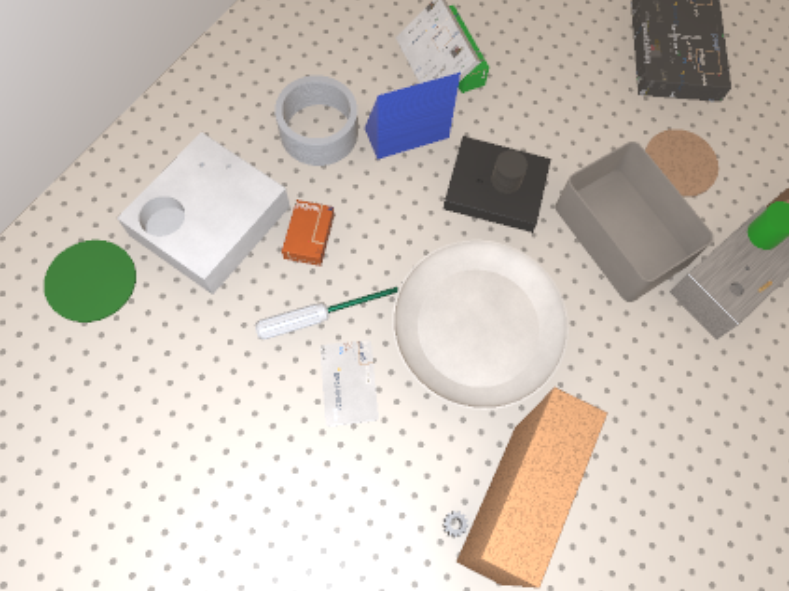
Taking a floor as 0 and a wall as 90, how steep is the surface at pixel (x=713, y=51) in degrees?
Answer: 0
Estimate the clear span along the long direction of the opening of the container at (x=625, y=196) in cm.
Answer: 14.2
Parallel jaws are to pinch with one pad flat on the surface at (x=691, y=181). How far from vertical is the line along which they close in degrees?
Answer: 0
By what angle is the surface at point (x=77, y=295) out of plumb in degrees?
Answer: 90
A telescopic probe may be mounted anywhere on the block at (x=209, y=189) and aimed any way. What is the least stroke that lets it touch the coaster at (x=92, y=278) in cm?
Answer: 1.6
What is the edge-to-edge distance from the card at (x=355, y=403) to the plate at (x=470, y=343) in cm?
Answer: 3.1
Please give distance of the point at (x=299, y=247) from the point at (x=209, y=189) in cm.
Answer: 11.2
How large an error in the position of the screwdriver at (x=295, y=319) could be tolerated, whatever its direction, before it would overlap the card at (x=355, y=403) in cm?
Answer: 2.3
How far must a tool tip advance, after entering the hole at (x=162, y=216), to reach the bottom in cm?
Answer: 2.7
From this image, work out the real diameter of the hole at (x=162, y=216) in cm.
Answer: 4.6
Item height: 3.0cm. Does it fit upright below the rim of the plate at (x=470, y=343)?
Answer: No
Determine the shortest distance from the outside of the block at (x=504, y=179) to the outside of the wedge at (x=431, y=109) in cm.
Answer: 1.7
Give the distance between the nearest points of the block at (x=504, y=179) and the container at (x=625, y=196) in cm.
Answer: 1.9
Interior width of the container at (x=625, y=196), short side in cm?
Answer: 9.7
